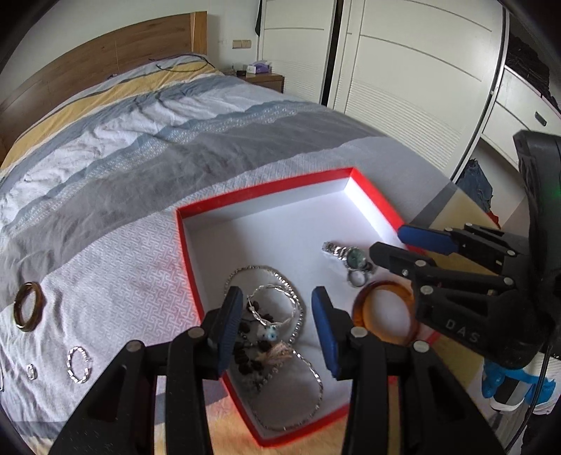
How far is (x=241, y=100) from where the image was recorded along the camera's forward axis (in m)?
0.51

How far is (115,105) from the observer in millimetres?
600

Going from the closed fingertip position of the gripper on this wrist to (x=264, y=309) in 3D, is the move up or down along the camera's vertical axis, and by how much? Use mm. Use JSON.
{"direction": "down", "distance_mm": 26}

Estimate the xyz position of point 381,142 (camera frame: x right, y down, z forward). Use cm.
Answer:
(21.8, -19.5, 38.3)

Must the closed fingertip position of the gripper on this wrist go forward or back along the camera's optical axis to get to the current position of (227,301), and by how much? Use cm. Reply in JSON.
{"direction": "back", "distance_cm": 3.1}

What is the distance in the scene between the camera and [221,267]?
0.617 ft

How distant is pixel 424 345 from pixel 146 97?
3.314 feet

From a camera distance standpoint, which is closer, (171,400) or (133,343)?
(171,400)

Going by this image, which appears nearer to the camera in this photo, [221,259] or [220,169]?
[221,259]

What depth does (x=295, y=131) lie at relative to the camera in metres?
0.37

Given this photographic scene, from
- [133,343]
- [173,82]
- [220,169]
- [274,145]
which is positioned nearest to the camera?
[133,343]

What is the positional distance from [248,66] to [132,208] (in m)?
1.66

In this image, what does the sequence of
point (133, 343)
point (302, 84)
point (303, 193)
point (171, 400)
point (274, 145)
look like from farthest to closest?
point (302, 84)
point (274, 145)
point (303, 193)
point (133, 343)
point (171, 400)

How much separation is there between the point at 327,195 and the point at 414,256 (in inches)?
5.80

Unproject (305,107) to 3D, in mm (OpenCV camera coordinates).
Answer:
(71, -324, 473)

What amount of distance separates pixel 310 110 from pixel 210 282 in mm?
468

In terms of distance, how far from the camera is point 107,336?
5.27 inches

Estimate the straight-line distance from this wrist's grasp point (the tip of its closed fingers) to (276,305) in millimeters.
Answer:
49

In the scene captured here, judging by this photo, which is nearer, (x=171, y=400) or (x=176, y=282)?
(x=171, y=400)

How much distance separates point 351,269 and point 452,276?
109mm

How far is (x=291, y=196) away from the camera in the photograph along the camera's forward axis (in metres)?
0.23

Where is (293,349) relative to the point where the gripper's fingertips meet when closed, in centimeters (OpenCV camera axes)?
(1.2, 5.4, 2.1)

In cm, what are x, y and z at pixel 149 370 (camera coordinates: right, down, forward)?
(-4.9, 5.2, 6.0)

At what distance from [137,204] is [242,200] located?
146 mm

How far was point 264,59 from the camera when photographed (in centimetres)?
135.5

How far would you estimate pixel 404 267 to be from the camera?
12.6cm

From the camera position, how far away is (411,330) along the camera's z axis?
6.33 inches
